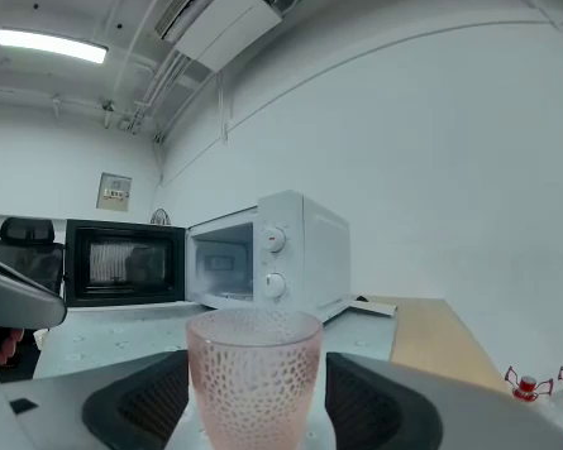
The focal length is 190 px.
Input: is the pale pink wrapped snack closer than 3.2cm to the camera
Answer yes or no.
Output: not found
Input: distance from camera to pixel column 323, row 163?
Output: 106.0cm
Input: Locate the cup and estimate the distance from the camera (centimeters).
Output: column 253, row 401, 5.7cm
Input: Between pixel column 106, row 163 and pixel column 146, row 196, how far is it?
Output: 73.4cm
